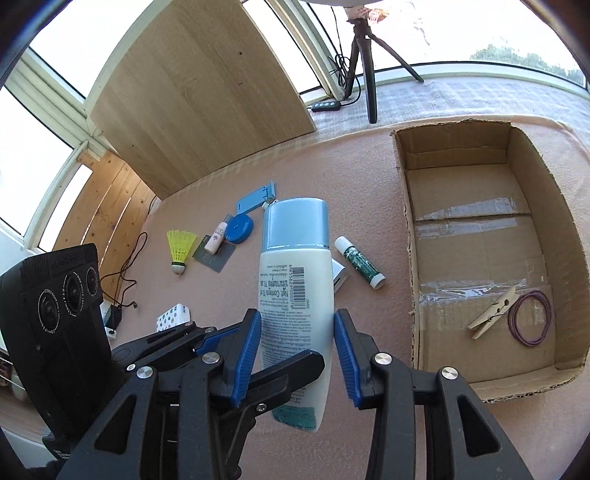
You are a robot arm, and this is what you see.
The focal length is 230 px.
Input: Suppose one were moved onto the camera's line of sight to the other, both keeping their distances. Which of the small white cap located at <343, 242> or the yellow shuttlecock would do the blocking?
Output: The small white cap.
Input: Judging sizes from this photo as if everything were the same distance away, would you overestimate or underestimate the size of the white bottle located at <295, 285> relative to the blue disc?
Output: Overestimate.
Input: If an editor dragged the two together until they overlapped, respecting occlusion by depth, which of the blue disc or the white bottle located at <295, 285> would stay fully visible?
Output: The white bottle.
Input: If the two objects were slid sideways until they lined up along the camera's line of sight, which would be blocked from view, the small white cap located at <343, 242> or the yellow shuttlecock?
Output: The yellow shuttlecock.
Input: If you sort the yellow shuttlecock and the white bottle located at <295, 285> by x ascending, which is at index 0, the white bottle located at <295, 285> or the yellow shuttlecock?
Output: The yellow shuttlecock.
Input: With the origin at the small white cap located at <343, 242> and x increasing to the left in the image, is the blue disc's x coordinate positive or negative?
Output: Positive.
